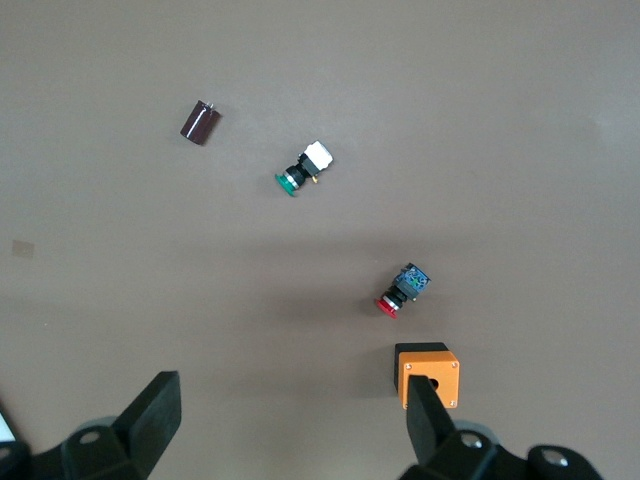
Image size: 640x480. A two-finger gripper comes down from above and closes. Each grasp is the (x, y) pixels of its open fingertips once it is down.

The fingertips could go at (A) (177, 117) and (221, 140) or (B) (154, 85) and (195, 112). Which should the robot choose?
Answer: A

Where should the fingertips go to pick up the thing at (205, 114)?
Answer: [[185, 114], [218, 134]]

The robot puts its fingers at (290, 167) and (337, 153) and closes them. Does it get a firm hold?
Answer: No

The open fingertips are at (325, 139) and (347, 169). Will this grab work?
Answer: No

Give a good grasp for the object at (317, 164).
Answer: [[291, 153], [319, 187]]

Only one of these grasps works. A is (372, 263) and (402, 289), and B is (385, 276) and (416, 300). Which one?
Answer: B

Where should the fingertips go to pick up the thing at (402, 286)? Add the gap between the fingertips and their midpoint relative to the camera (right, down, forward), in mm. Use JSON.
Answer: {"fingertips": [[383, 275], [419, 301]], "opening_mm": 68, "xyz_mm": [115, 69, 567]}

